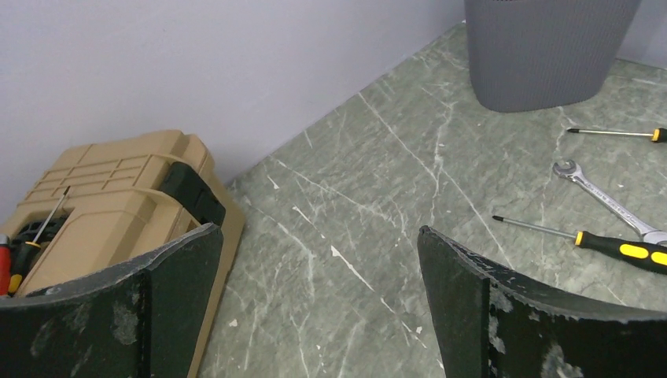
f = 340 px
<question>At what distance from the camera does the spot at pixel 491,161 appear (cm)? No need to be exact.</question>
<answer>54</answer>
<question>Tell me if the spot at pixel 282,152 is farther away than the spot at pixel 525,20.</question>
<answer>yes</answer>
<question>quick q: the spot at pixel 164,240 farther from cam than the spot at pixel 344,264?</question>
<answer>no</answer>
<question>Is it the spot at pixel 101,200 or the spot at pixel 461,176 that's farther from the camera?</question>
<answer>spot at pixel 461,176</answer>
